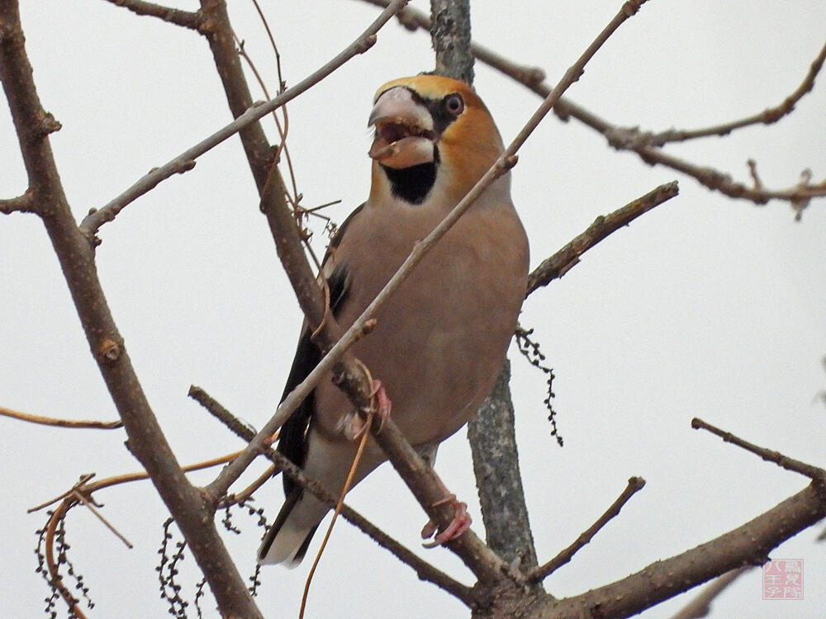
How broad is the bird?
around 6.7 centimeters

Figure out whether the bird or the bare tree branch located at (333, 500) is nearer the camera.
the bare tree branch

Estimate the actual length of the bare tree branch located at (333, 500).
around 10.0 centimeters

